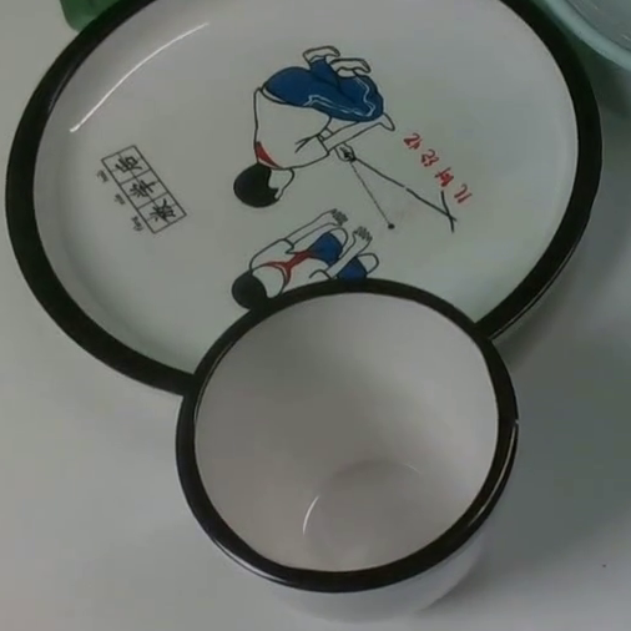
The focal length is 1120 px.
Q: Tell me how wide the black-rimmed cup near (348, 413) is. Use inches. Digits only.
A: 2.9
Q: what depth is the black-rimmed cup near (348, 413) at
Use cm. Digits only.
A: 30.1
